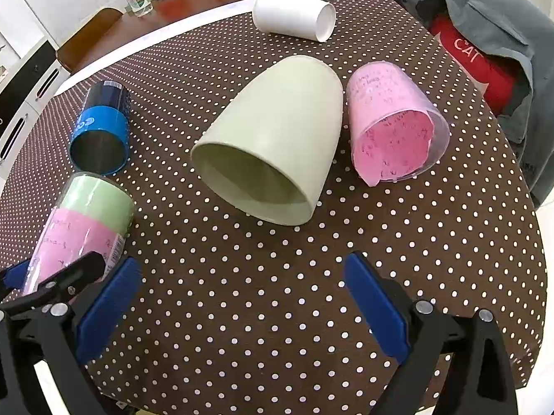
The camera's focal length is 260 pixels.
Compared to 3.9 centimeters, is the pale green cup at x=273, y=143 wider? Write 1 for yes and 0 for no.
1
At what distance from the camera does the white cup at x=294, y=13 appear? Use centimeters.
24.5 centimeters
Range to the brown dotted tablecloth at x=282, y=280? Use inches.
6.1 inches
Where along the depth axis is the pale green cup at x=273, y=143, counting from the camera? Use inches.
4.7 inches
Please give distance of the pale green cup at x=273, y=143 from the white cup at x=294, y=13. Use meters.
0.226 meters
